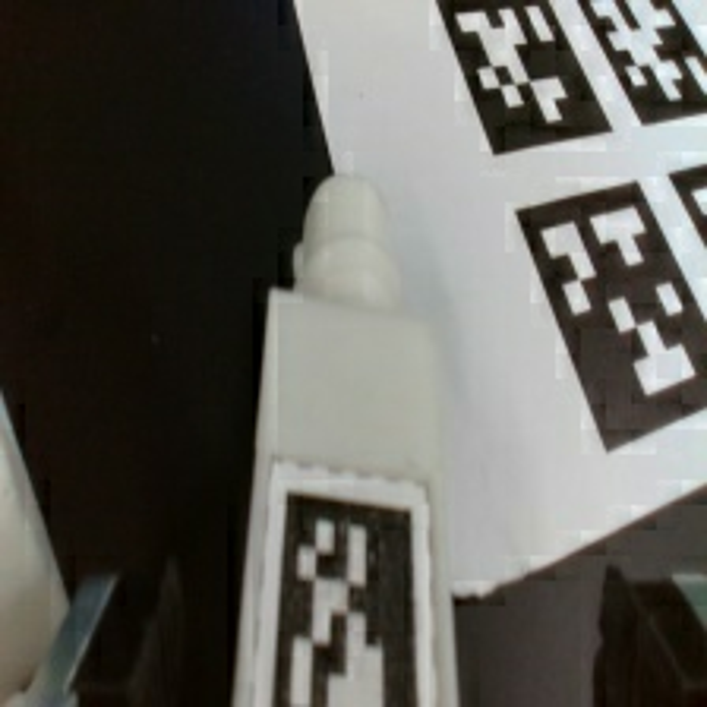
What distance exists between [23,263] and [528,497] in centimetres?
12.1

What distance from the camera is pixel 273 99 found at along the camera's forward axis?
0.15 m

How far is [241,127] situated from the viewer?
0.14 m

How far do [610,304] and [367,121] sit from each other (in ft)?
0.25

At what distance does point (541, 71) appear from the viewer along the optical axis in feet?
0.57

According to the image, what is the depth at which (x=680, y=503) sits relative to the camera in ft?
0.40

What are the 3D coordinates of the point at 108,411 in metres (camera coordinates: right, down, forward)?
(-0.053, 0.008, 0.106)

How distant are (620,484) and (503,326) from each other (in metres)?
0.04

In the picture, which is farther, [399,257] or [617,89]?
[617,89]

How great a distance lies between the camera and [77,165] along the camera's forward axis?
0.421 feet

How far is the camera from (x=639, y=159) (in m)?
0.17

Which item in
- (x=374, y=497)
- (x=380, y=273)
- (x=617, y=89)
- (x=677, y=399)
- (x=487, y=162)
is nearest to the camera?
(x=374, y=497)

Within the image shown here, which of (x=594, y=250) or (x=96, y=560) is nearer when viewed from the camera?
(x=96, y=560)

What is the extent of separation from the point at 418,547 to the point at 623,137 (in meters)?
0.14

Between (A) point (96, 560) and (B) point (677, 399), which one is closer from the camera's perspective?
(A) point (96, 560)

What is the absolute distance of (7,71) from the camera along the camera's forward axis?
136mm

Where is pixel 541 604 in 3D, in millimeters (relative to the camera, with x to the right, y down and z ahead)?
(39, 31, 107)

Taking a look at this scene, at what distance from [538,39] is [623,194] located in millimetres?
47

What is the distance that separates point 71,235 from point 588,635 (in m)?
0.13

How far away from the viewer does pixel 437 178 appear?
148 mm

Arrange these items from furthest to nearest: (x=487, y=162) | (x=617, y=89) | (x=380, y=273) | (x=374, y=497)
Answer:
(x=617, y=89), (x=487, y=162), (x=380, y=273), (x=374, y=497)

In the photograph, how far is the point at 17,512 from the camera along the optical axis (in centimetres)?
7.1

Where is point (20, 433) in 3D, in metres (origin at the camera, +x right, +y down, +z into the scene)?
(-0.069, 0.010, 0.102)
